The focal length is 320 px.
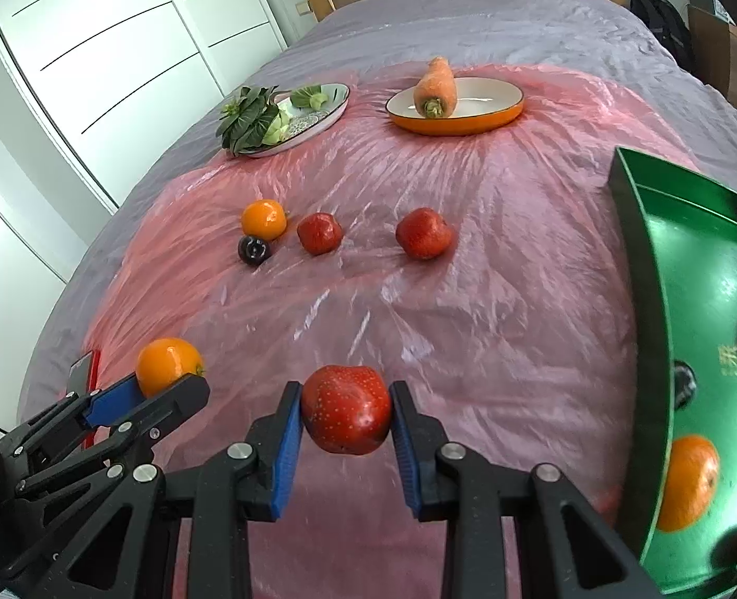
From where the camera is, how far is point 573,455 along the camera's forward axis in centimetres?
11.3

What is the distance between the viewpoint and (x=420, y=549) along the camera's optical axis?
109mm

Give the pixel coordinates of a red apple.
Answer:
(346, 409)

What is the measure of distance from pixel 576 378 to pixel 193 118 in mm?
1353

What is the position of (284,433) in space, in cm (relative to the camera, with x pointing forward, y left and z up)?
(8.3, 2.3, -3.8)

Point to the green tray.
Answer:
[640, 291]

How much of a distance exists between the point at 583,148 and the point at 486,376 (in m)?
0.227

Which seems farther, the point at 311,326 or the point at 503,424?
the point at 311,326

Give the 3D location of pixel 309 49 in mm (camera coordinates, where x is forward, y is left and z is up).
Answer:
(789, 169, 802)

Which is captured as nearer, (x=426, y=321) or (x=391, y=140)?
(x=426, y=321)

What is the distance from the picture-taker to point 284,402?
0.098 meters

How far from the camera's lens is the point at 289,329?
197mm

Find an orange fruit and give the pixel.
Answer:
[689,482]

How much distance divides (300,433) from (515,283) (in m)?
0.137

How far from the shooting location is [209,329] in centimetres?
21.9

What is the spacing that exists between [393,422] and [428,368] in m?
0.062

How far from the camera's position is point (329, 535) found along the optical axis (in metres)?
0.122

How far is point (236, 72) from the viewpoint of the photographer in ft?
3.600

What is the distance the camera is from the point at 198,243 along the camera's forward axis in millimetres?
283
